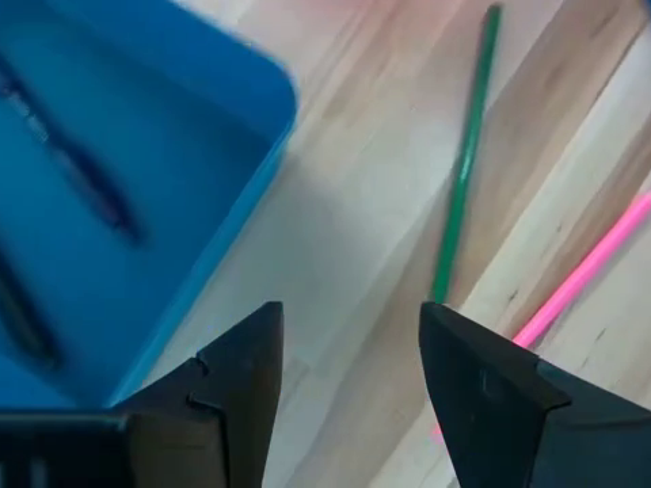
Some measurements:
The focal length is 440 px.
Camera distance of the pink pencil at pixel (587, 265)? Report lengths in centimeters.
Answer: 22.5 cm
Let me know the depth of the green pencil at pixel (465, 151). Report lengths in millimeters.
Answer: 228 mm
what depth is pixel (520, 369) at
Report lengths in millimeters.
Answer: 72 mm
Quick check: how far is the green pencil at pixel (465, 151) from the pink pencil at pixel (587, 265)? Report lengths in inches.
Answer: 3.4 in
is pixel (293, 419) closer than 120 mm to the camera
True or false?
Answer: false
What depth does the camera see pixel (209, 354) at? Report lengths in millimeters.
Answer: 75 mm
